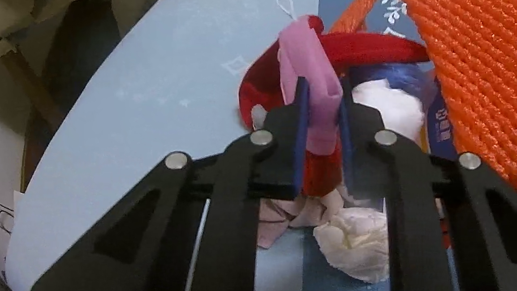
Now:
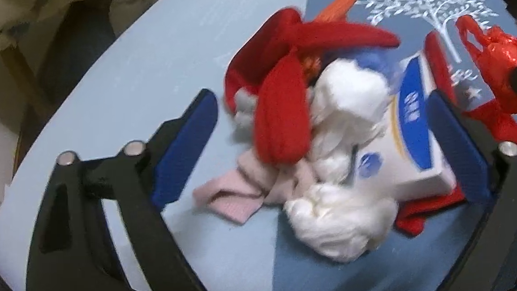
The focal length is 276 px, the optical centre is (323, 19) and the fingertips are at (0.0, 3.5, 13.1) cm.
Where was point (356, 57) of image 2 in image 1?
[385, 74]
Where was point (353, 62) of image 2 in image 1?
[383, 82]
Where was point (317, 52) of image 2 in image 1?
[342, 68]
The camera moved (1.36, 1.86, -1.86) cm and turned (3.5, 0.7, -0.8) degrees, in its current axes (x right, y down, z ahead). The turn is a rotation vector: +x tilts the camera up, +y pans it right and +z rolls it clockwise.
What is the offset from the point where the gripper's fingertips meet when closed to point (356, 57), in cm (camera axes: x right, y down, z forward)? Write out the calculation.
Same point in image 1: (385, 74)
Lens distortion: small
With the camera's turn undone = (385, 74) rotated by (-3.5, -0.7, 0.8) degrees = (381, 92)
Disparity in y = 92 - 57 = 35 px
Pixels from centre = 92 - 19 = 73 px
Depth = (focal length × move down - pixels from centre × move ahead) / disparity = (276 × 1.86 - 73 × (-1.86)) / 35 = (513.36 - (-135.78)) / 35 = 649.14 / 35 = 18.5 cm
Right of the camera = (x - centre x) × depth / focal length = (356 - 323) × 18.5 / 276 = 2.2 cm
Down from the camera = (y - centre y) × depth / focal length = (57 - 19) × 18.5 / 276 = 2.5 cm
From the fingertips = (right, down, depth) - fingertips = (2.2, 2.5, 18.5) - (0.0, 3.5, 13.1) = (2.2, -1.0, 5.4) cm
Is that point where the fingertips would close? no
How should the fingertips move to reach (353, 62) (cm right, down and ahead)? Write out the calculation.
Same point in image 1: (383, 82)
Lens distortion: small
With the camera's turn undone = (383, 82) rotated by (-3.5, -0.7, 0.8) degrees = (379, 101)
Disparity in y = 101 - 62 = 39 px
Pixels from centre = 101 - 19 = 82 px
Depth = (focal length × move down - pixels from centre × move ahead) / disparity = (276 × 1.86 - 82 × (-1.86)) / 39 = (513.36 - (-152.52)) / 39 = 665.88 / 39 = 17.1 cm
Right of the camera = (x - centre x) × depth / focal length = (353 - 323) × 17.1 / 276 = 1.9 cm
Down from the camera = (y - centre y) × depth / focal length = (62 - 19) × 17.1 / 276 = 2.7 cm
From the fingertips = (right, down, depth) - fingertips = (1.9, 2.7, 17.1) - (0.0, 3.5, 13.1) = (1.9, -0.8, 4.0) cm
Is that point where the fingertips would close? no
